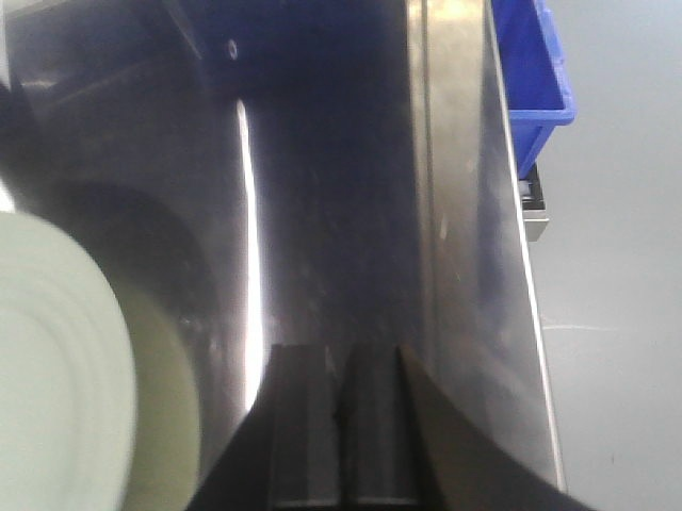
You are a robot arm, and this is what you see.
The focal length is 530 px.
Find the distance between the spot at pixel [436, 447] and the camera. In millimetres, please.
I'd say 78 millimetres.
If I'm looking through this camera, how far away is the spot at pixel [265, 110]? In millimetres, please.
Roughly 295 millimetres from the viewpoint.
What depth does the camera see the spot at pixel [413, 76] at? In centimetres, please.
Maybe 29.1 centimetres.
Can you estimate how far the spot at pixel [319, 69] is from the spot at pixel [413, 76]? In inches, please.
2.2 inches or so.
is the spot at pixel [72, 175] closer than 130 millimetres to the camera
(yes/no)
no
